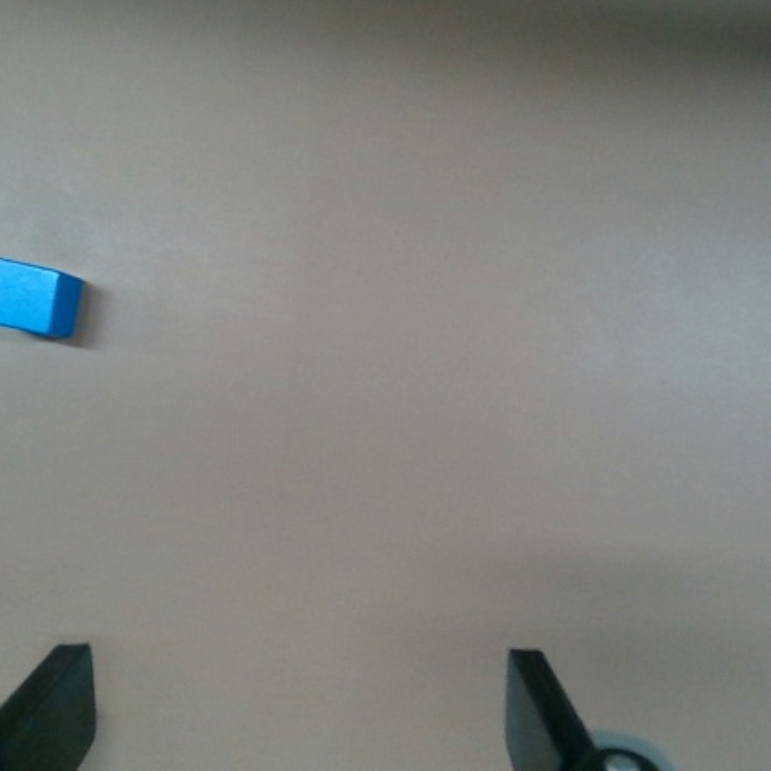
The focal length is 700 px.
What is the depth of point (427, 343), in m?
0.58
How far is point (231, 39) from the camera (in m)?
0.56
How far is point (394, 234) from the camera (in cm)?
57.5
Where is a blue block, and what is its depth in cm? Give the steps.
Location: (35, 298)
Edges: (26, 332), (41, 266)
Span in pixels = sqrt((41 - 26)^2 + (332 - 266)^2) = 68 px
True span ≈ 4.9 cm
Distance = focal length * true span / span in pixels = 700 * 4.9 / 68 = 50.4 cm
